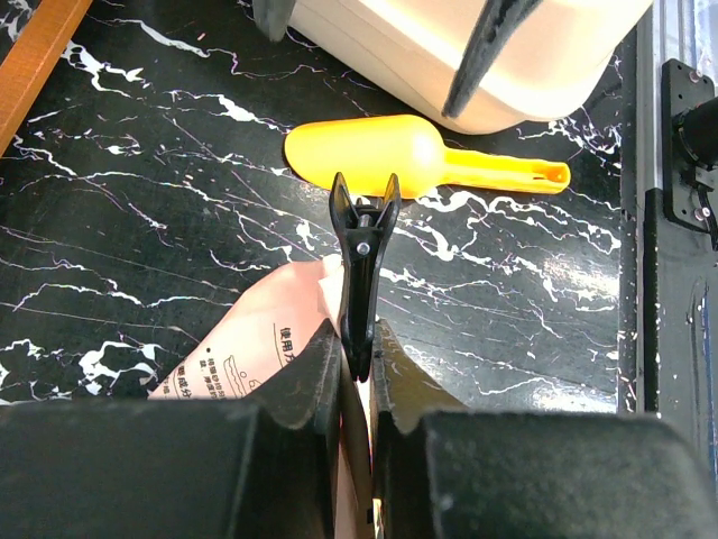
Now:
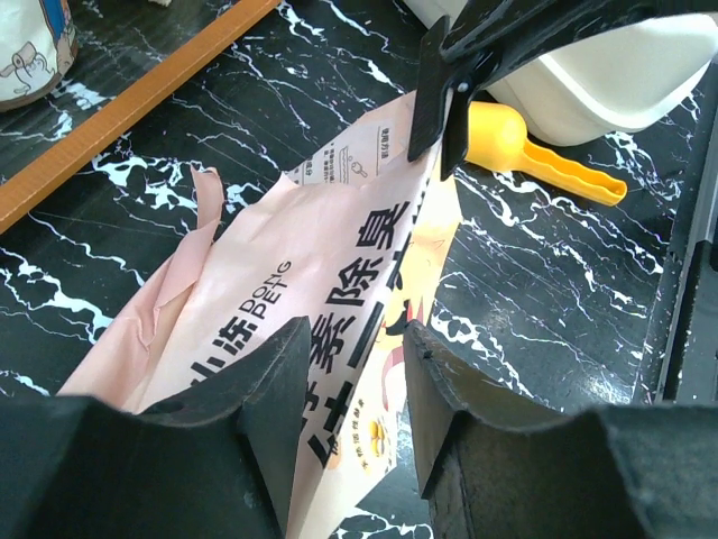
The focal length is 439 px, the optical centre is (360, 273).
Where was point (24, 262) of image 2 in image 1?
out of view
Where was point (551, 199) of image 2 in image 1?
[488, 205]
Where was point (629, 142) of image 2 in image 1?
hidden
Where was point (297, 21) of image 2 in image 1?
[100, 68]
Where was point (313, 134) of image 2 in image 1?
[174, 234]
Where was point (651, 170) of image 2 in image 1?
[586, 121]
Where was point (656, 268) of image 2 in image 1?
[614, 244]
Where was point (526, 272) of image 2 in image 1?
[480, 311]
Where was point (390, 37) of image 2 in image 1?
[238, 50]
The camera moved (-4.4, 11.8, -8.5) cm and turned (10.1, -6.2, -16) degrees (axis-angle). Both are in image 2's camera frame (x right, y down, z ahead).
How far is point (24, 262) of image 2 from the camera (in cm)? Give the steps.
Match in image 1: out of view, so can't triangulate
Depth ≈ 28.3 cm
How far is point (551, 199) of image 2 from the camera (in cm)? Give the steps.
Match in image 1: (488, 205)
Lens distortion: small
With the camera's turn undone = (488, 205) rotated by (-10.1, 6.2, 16) degrees = (544, 327)
Disparity in y = 327 − 199 = 128 px
Pixels from centre = 327 − 273 = 54 px
Depth = (focal length × move down − pixels from centre × move ahead) / disparity = (439 × 11.8 − 54 × (-8.5)) / 128 = (5180.2 − (-459)) / 128 = 5639.2 / 128 = 44.1 cm
